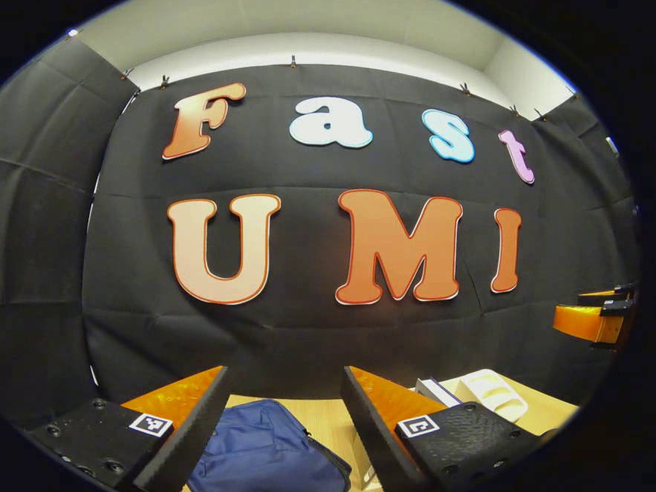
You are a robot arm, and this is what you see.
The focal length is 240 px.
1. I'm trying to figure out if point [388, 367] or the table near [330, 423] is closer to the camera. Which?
The table near [330, 423] is nearer.
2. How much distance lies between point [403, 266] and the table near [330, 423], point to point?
The distance is about 51.5 centimetres.
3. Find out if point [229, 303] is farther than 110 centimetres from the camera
No
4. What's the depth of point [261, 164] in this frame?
Approximately 58.0 centimetres.
